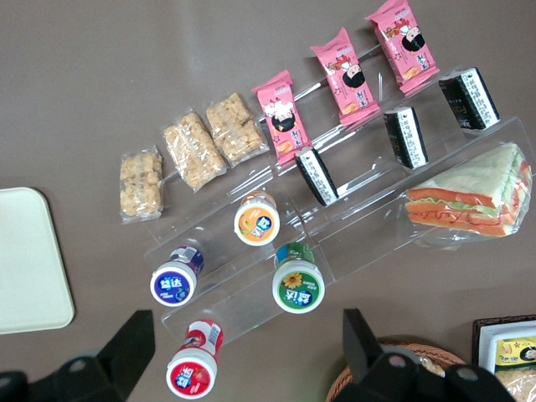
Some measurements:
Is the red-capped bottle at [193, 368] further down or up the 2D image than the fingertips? Down.
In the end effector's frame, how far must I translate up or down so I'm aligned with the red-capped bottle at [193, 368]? Down 15.8 cm.
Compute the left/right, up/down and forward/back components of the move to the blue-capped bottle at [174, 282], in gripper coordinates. Left 11.3 cm, down 7.9 cm and forward 23.8 cm.
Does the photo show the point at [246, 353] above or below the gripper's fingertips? Below.
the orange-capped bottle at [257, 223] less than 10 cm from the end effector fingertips No.
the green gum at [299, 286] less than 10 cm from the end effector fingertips No.
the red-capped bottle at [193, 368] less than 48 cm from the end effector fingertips Yes.
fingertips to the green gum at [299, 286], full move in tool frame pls Right 3.8 cm, down 5.7 cm and forward 17.5 cm.
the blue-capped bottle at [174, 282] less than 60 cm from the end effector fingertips Yes.
